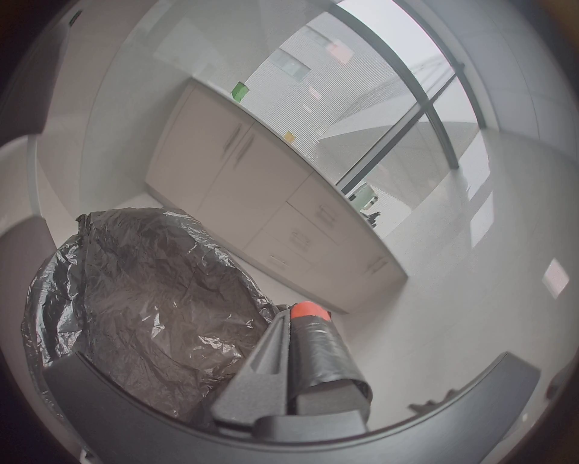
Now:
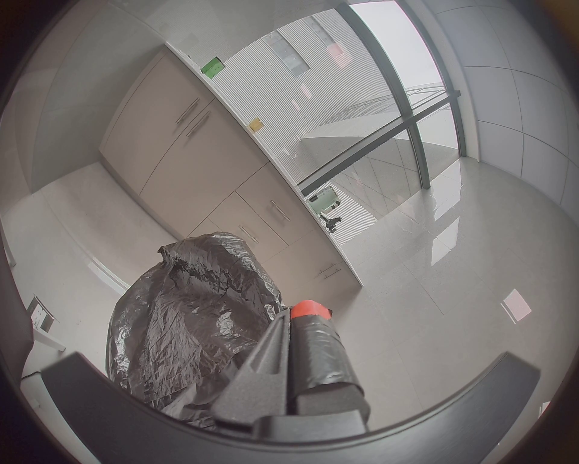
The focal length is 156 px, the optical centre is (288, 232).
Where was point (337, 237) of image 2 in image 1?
[379, 231]
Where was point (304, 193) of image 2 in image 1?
[344, 194]
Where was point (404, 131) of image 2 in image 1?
[424, 115]
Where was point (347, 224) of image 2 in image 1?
[386, 218]
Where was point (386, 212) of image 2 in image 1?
[420, 200]
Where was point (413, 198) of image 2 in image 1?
[445, 181]
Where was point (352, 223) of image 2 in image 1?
[390, 215]
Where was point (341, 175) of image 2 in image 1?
[372, 170]
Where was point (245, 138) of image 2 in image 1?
[290, 153]
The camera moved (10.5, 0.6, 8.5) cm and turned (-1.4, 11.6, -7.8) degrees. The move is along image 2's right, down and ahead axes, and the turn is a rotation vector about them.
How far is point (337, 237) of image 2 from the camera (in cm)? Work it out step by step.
In image 1: (379, 231)
Lens distortion: too large to triangulate
Depth ≈ 167.7 cm
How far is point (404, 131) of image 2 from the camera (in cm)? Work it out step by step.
In image 1: (424, 115)
Lens distortion: too large to triangulate
Depth ≈ 113.0 cm
